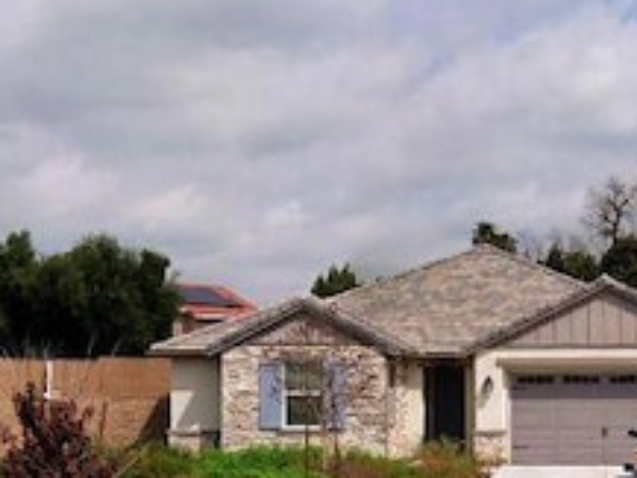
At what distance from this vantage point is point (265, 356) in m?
35.7

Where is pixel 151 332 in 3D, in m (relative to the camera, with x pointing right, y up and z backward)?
(-6.93, -3.97, -66.39)

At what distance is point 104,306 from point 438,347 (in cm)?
3072

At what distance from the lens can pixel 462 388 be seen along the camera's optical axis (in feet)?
124

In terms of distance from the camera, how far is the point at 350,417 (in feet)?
115

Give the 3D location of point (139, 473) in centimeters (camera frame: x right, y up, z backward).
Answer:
(-356, -475, -3178)

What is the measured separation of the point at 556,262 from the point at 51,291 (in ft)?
75.4

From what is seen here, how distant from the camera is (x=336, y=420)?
33862 millimetres

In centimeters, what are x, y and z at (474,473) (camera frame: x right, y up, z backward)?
(326, -496, -3218)

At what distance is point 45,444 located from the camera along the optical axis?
1718cm

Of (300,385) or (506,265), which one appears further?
(506,265)

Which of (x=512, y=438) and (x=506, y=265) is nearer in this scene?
(x=512, y=438)

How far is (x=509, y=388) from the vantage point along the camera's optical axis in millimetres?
36288

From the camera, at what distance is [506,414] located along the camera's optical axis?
118 ft

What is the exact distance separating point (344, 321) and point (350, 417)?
2226 millimetres

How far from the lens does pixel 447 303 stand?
131 ft

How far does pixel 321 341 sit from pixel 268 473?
206 inches

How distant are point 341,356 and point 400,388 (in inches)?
73.0

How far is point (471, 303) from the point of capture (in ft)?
131

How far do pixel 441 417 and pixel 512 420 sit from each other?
2359 millimetres
